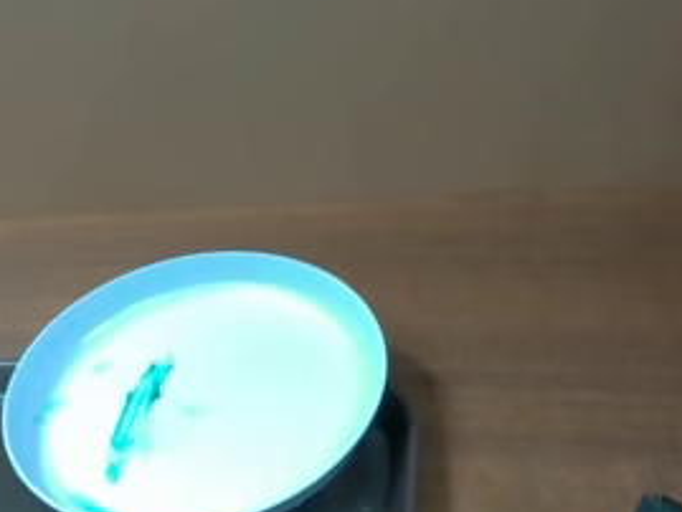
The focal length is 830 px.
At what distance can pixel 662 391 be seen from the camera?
407 millimetres

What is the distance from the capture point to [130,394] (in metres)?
0.404

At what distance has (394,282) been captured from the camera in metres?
0.518

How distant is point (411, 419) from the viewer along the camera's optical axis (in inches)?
14.94

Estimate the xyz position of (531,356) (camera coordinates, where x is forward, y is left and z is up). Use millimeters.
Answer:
(440, -95, -51)

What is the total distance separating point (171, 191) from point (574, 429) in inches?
14.57

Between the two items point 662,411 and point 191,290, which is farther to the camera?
point 191,290

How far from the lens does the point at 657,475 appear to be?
360 mm

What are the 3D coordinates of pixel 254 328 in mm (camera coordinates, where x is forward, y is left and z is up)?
(436, 47, -38)

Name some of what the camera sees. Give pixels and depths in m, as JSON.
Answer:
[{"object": "pale-blue plate", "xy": [196, 389], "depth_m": 0.405}]

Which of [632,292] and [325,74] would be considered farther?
[325,74]

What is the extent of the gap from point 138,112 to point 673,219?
0.378 meters

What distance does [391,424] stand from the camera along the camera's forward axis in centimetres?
38.7

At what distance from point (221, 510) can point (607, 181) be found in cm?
39.0

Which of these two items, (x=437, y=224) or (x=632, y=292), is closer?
(x=632, y=292)

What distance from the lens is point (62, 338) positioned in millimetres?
427

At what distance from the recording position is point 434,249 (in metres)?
0.552

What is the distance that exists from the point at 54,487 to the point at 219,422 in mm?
80
